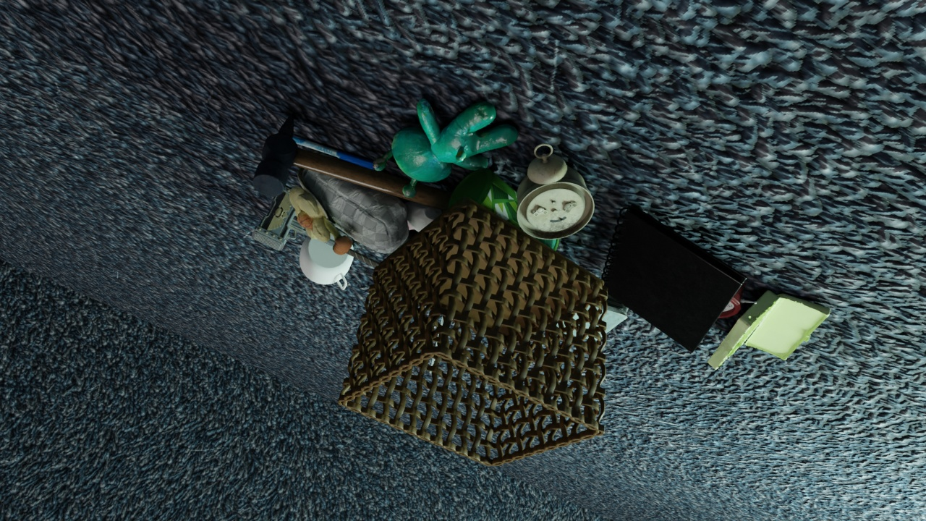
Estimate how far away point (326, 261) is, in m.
1.17
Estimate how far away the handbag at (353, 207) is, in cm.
97.5
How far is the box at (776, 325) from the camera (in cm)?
96.9
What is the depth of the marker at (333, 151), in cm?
95.3
